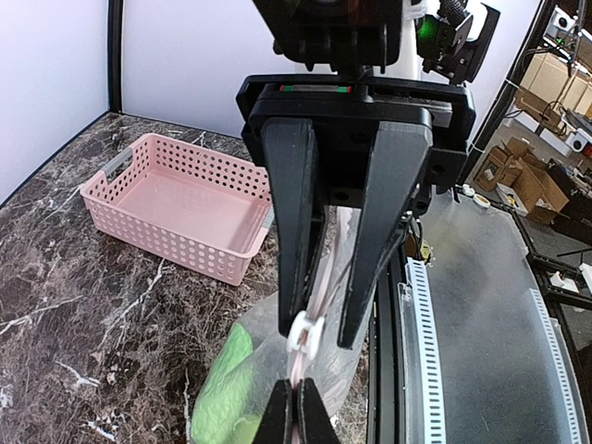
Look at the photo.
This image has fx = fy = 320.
- How far is the surface at x=449, y=387 from me, looking through this camera?
- ~402 millimetres
- Which sits in front relative to the camera, the surface at x=561, y=175 or the surface at x=389, y=108?
- The surface at x=389, y=108
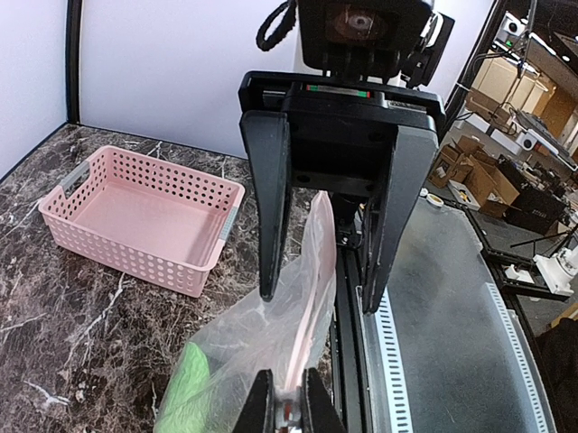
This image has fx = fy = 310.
- How far is the surface at x=201, y=108 from me, looking through this camera?
- ~741 millimetres
- Which sits in front relative to the camera, the surface at x=118, y=228 or the surface at x=527, y=214?
- The surface at x=118, y=228
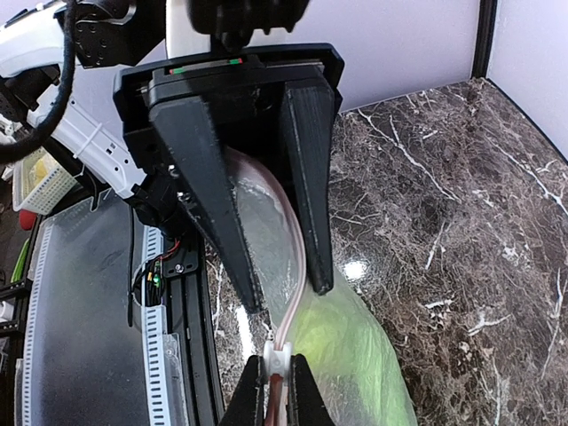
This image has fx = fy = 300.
- How far is the surface at x=326, y=288 from me, looking through this camera?
- ~105 millimetres
- Which sits in front relative to the camera, the surface at x=117, y=118 or the surface at x=161, y=285?
- The surface at x=161, y=285
